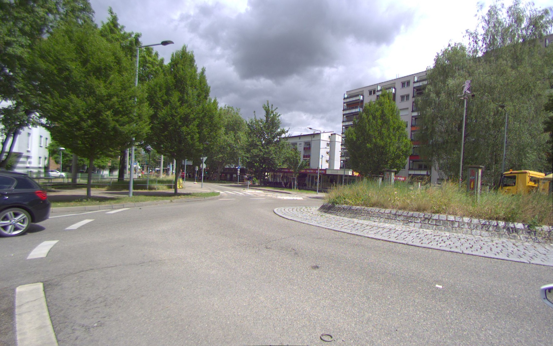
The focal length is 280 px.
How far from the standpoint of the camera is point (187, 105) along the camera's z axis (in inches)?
657

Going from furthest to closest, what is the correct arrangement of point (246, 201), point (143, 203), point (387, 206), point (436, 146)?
point (436, 146), point (246, 201), point (143, 203), point (387, 206)

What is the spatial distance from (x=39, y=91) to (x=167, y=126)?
6417mm

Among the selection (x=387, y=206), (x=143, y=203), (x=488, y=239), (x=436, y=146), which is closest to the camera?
(x=488, y=239)

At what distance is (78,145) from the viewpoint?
11253 millimetres

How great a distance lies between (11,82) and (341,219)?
14.7 meters

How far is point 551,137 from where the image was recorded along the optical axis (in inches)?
968

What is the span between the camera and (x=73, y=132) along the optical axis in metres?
10.8

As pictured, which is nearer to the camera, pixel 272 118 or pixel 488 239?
pixel 488 239

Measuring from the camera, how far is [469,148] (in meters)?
28.3

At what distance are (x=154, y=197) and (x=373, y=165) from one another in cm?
2011

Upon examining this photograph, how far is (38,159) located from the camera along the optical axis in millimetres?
38007

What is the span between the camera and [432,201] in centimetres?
846

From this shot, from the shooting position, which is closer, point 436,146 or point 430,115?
point 436,146

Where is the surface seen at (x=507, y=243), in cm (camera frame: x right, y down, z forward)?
(494, 141, 611)

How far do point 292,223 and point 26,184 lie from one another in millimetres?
6834

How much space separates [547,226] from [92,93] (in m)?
15.0

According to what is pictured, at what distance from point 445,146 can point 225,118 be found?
190ft

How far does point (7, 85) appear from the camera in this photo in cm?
1366

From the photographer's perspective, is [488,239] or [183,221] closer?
[488,239]

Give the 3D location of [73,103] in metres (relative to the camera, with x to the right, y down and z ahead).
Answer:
(-7.56, -2.52, 10.46)

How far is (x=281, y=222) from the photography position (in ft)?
27.3

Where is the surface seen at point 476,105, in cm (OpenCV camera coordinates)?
(1848, -624, 2651)
